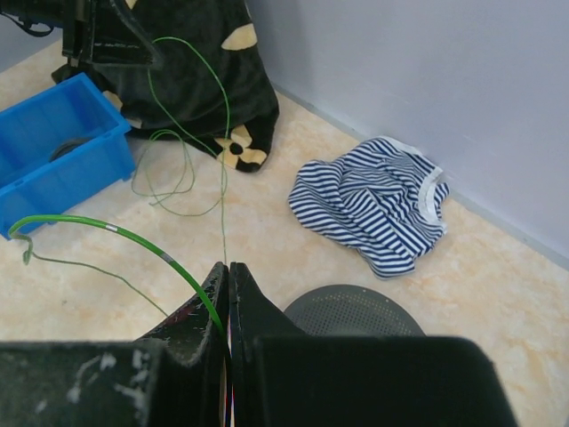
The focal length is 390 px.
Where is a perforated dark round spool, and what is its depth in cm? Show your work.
Location: (340, 309)
Endpoints: (286, 309), (404, 311)
Span in the image = √((404 - 286)² + (311 - 309)²) = 118 px
Physical span ≈ 14.6 cm
Depth = focal length × physical span / span in the image = 390 × 14.6 / 118 = 48.3 cm
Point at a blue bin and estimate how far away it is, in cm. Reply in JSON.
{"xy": [28, 184], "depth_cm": 52.7}
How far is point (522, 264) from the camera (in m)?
0.58
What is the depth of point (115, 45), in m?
0.40
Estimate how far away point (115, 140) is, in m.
0.58
